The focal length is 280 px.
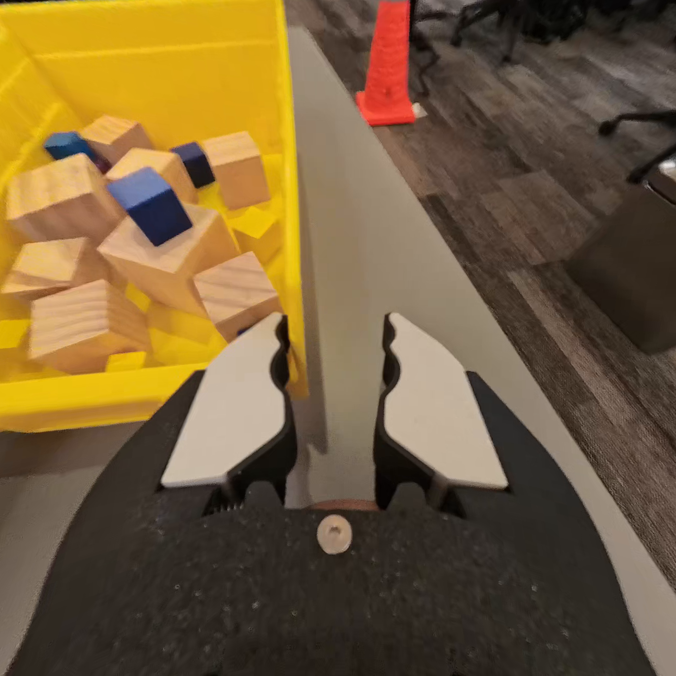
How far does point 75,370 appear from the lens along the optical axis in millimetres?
159

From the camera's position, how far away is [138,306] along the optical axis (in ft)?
0.642

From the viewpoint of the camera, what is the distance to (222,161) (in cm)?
21.3

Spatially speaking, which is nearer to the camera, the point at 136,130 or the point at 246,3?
the point at 246,3

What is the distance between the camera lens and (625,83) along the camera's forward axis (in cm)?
169.9

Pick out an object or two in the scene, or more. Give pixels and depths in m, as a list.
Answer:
- yellow box (146, 72): 0.236 m
- orange cone (388, 66): 1.383 m
- blue cube (149, 204): 0.143 m
- dark bin (629, 274): 0.879 m

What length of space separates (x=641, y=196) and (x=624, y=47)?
220.9 centimetres

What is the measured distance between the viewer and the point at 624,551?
0.442ft

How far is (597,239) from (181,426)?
1.294 metres

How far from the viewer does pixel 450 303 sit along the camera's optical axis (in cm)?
20.3

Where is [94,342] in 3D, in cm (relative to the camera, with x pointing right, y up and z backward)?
(-12.9, -0.2, -15.0)

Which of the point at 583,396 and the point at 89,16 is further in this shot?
the point at 583,396

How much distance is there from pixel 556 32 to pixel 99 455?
3.305 m

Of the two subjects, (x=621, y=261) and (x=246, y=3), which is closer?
(x=246, y=3)

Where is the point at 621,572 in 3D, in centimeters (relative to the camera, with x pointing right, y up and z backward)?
(13.1, -10.9, -13.1)

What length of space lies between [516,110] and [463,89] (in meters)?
0.354

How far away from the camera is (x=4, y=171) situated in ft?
0.635

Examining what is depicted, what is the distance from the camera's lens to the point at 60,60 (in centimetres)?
22.4
